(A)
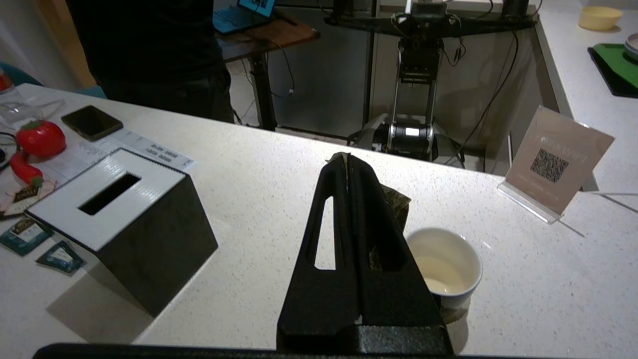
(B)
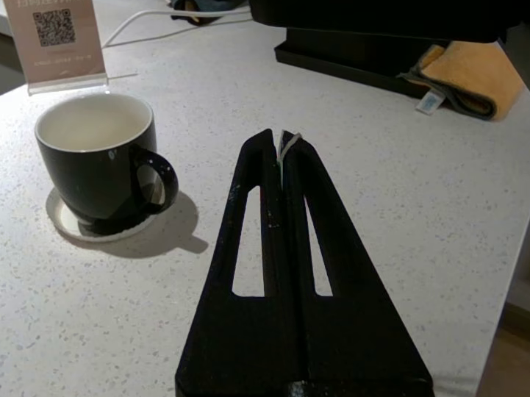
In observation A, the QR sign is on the right.
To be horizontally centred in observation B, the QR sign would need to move right.
